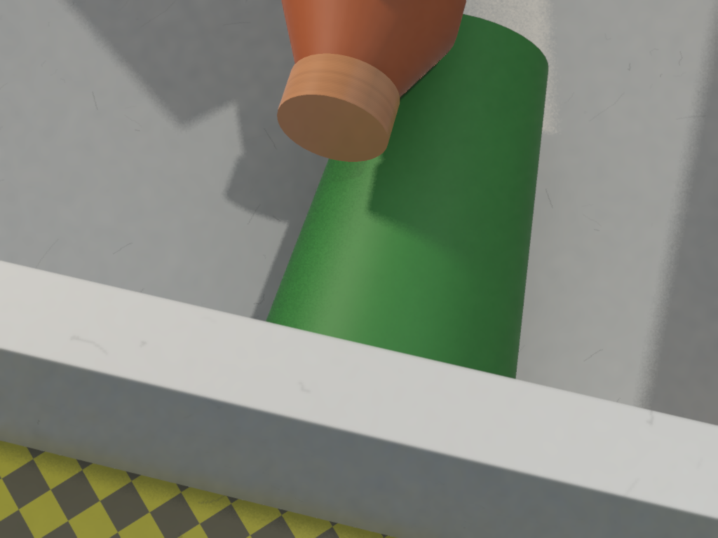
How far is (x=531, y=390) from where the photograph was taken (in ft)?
0.677

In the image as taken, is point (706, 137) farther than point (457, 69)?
Yes

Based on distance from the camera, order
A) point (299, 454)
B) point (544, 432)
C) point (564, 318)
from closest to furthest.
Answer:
point (544, 432) → point (299, 454) → point (564, 318)

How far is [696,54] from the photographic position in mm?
453

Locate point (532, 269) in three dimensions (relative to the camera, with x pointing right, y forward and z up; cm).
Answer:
(5.7, 43.5, 0.0)

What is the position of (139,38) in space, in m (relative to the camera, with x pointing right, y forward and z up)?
(-0.076, 0.463, 0.080)

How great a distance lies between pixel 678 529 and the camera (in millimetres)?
225

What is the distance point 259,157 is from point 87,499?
0.411 ft

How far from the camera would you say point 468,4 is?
0.461m

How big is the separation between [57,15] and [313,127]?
6.27 inches

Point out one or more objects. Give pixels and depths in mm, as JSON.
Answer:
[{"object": "cup", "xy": [432, 216], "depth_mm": 366}]

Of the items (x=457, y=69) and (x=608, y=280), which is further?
(x=608, y=280)

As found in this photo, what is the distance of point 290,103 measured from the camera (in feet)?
1.122

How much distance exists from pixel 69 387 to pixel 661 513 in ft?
0.347

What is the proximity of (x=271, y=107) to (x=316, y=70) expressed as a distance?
117 mm

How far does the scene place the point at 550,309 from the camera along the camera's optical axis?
0.431 metres

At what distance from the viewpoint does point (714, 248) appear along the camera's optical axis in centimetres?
43.5

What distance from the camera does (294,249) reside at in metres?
0.388
